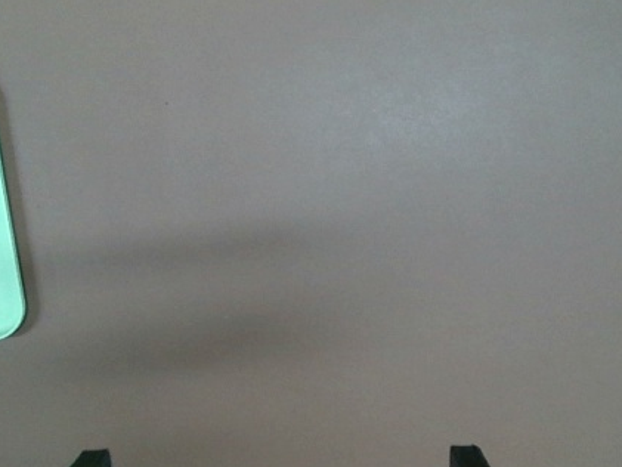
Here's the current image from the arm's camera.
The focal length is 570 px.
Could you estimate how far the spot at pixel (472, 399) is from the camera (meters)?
Roughly 0.577 meters.
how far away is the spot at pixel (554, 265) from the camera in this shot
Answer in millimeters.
Depth: 560 millimeters.
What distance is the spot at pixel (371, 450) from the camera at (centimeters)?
58.5 centimeters from the camera.
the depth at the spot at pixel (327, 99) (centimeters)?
Its depth is about 54.7 centimeters.
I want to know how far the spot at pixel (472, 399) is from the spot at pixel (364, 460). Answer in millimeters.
Around 128 millimeters.
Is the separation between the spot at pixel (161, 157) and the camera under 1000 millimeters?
Yep
